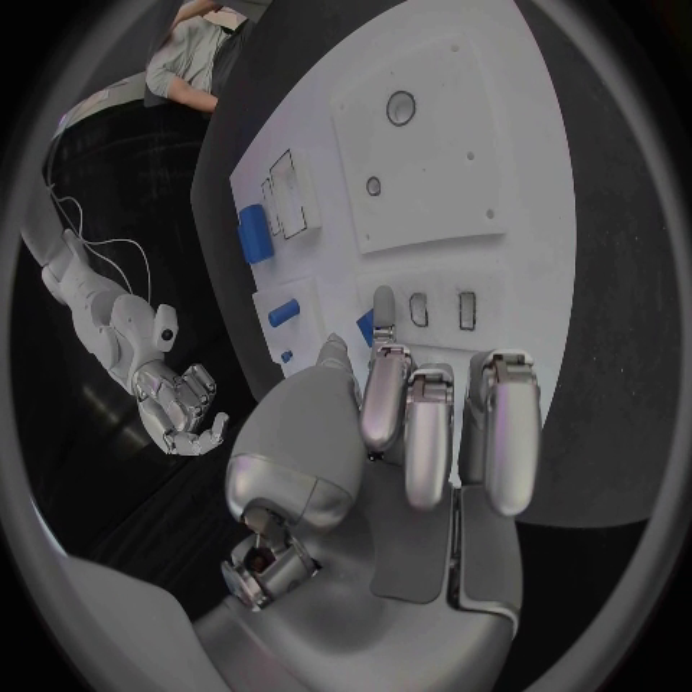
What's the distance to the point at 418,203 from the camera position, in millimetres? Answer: 113 millimetres.
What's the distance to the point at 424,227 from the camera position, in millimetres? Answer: 117 millimetres.
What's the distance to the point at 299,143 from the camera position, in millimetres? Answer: 150 millimetres.
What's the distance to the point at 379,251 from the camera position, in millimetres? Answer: 151 millimetres.
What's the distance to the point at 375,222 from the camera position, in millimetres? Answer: 136 millimetres.
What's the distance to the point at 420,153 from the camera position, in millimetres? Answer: 99 millimetres.
